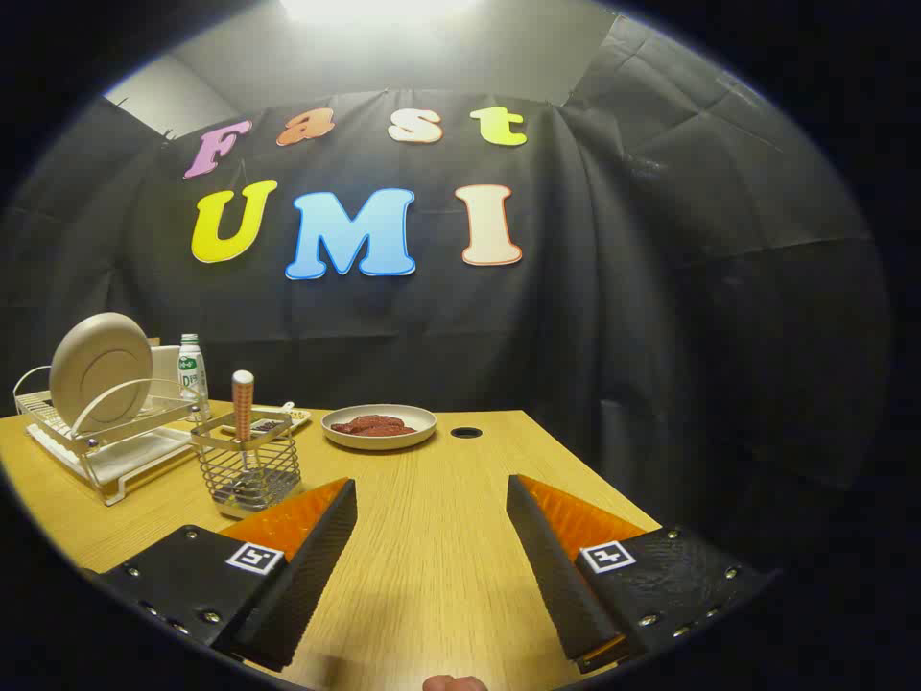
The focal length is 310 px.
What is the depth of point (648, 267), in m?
0.618
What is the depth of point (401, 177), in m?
0.767
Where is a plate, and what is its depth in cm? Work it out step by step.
Location: (418, 418)
Endpoints: (321, 427), (435, 427)
Size in the image = 435 - 321 = 114 px
True size ≈ 19.9 cm
Depth = focal length · true size / size in the image = 310 · 19.9 / 114 = 54.1 cm
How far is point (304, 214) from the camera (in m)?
0.742
